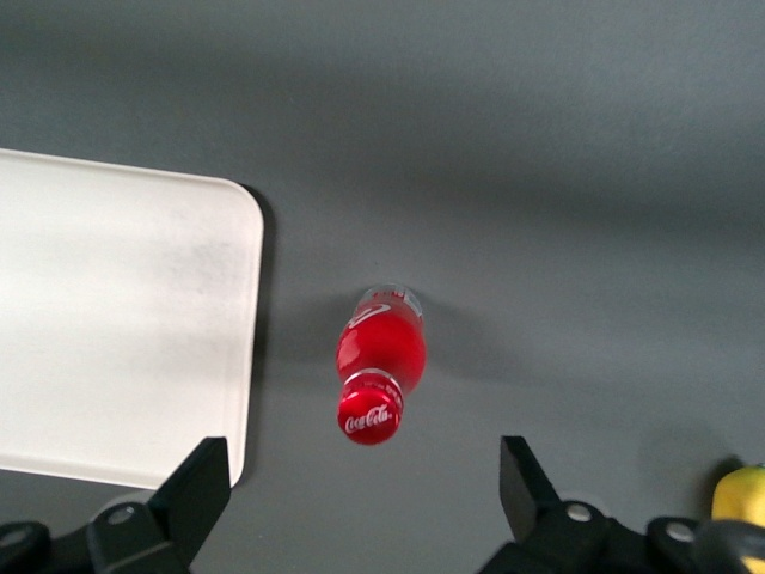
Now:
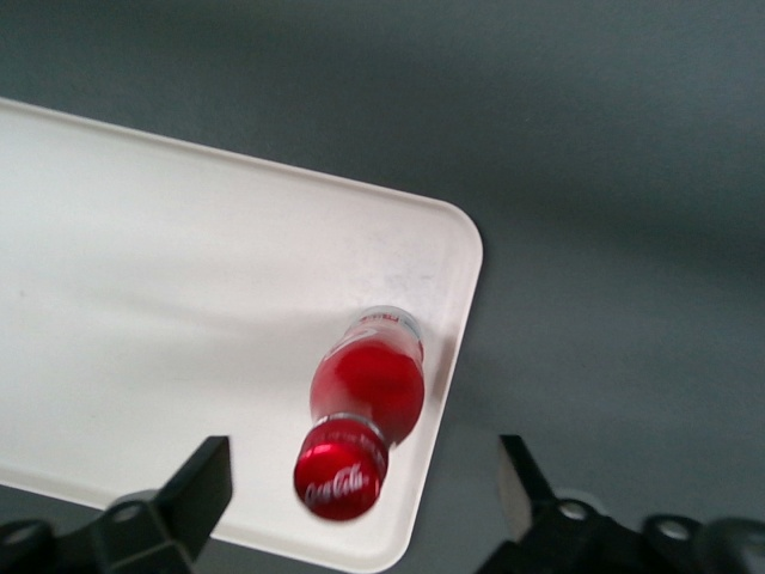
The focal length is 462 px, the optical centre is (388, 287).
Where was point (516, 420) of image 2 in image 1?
[319, 359]
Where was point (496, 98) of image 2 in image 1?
[260, 84]
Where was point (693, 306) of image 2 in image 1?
[453, 248]
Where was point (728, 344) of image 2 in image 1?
[487, 278]
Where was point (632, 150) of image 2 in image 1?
[383, 117]
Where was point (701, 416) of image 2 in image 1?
[472, 341]
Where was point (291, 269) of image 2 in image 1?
[111, 250]
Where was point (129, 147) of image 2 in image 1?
out of view
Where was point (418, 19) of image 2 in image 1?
[183, 20]
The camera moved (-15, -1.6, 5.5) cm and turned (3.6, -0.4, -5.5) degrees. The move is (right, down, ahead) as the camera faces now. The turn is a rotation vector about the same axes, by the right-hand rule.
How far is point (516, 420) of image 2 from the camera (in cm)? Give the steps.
In image 1: (319, 359)
Lens distortion: small
Without the rotation = (319, 359) rotated by (-3.6, 0.4, 5.5) degrees = (313, 382)
Shift in x = 313 − 516 = -203 px
Pixels from centre = 313 − 388 = -75 px
Depth = (focal length × move right − pixels from centre × move ahead) / shift = (462 × (-15) − (-75) × 5.5) / (-203) = (-6930 − (-412.5)) / (-203) = -6517.5 / (-203) = 32.1 cm
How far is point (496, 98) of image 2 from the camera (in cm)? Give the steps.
In image 1: (260, 84)
Lens distortion: small
Without the rotation = (260, 84) rotated by (-3.6, 0.4, 5.5) degrees = (285, 107)
Shift in x = 285 − 496 = -211 px
Pixels from centre = 285 − 388 = -103 px
Depth = (focal length × move right − pixels from centre × move ahead) / shift = (462 × (-15) − (-103) × 5.5) / (-211) = (-6930 − (-566.5)) / (-211) = -6363.5 / (-211) = 30.2 cm
